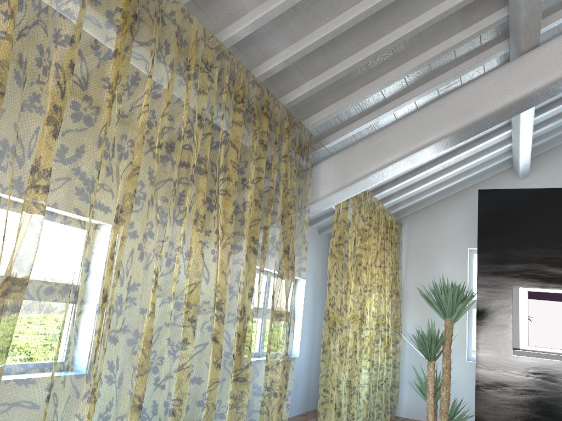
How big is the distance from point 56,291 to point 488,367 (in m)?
5.33

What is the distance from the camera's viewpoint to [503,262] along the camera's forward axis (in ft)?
15.6

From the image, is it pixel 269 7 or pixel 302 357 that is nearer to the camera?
pixel 269 7

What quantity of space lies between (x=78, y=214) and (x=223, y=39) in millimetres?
4812

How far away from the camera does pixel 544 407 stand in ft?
14.2

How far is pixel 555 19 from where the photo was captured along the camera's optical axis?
12.1ft

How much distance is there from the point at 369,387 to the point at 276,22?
1430 cm

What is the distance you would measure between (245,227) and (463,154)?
3.07 m

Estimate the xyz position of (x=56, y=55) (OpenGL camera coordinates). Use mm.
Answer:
(-2847, 1964, -6166)

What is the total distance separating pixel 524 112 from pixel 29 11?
467 centimetres

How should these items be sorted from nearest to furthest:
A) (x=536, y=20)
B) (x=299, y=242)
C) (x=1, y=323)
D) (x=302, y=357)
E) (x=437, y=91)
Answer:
(x=536, y=20) → (x=437, y=91) → (x=302, y=357) → (x=299, y=242) → (x=1, y=323)

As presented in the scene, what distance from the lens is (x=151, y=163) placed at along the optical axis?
7.23 meters

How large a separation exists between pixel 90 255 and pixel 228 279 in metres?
1.99

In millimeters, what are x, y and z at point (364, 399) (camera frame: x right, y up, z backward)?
(2603, -5898, -15137)

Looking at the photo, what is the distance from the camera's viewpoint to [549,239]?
4.63 meters

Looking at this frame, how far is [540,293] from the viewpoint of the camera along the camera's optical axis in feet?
14.8

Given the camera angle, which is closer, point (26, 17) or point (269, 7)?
point (269, 7)

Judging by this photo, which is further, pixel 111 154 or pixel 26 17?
pixel 111 154

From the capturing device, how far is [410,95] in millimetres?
4051

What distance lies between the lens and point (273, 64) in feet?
10.3

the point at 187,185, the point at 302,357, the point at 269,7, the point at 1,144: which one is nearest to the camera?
the point at 269,7

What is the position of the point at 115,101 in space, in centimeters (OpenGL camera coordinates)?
(-243, 161, -716)

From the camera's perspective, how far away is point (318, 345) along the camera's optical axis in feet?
21.1
